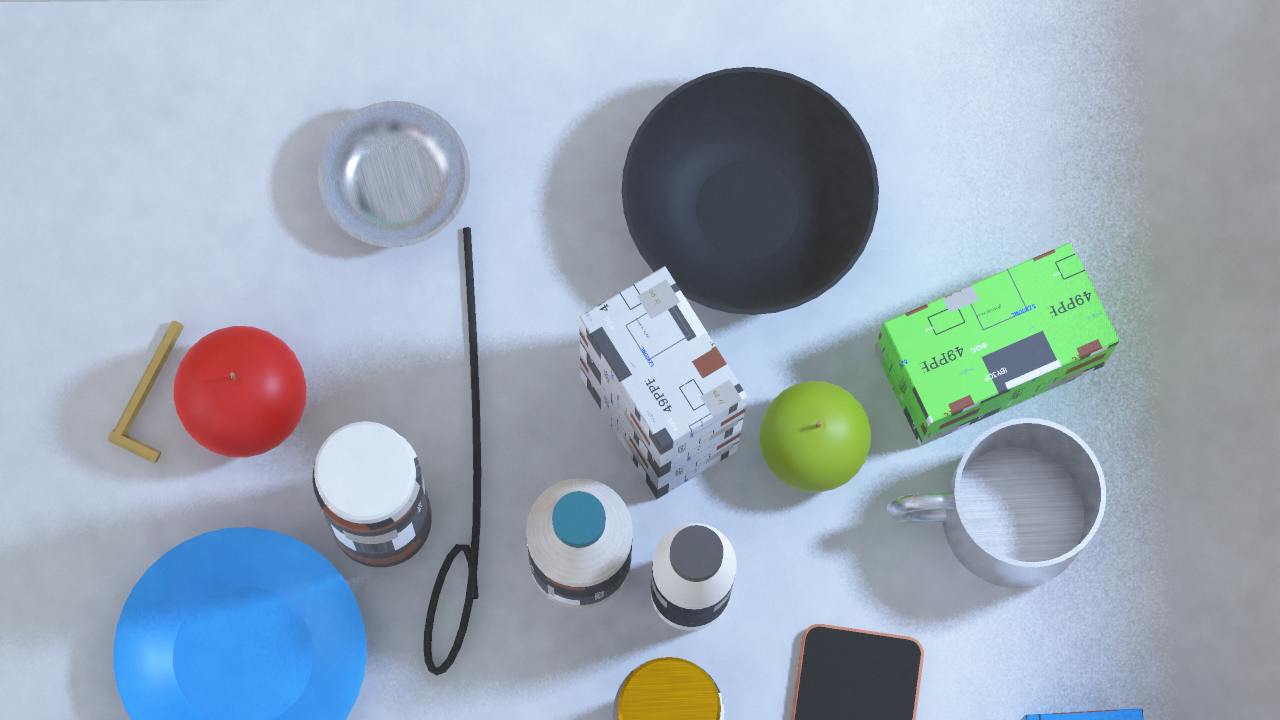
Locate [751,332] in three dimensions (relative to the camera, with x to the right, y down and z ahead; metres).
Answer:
(0.068, -0.017, 2.070)

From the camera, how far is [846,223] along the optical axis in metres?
2.063

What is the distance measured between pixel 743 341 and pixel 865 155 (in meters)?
0.135

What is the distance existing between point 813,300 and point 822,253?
0.030m

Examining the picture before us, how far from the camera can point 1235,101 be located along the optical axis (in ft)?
6.912

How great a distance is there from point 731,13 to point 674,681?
455 mm

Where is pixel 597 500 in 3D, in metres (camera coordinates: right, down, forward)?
(-0.024, 0.079, 1.907)

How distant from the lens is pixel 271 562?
2.023 meters

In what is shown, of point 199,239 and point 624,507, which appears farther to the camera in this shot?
point 199,239

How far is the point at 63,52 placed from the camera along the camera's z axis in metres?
2.105

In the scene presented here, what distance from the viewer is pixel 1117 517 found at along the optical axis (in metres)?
2.047

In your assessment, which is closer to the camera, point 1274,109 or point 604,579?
point 604,579

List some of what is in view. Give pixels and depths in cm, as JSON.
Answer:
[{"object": "hex key", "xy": [140, 396], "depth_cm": 205.0}, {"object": "box", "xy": [995, 343], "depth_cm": 199.9}]

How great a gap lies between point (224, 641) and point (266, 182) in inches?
11.19

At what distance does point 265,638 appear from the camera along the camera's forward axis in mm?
2021

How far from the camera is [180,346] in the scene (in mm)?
2064

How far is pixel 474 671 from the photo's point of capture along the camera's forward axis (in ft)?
6.634
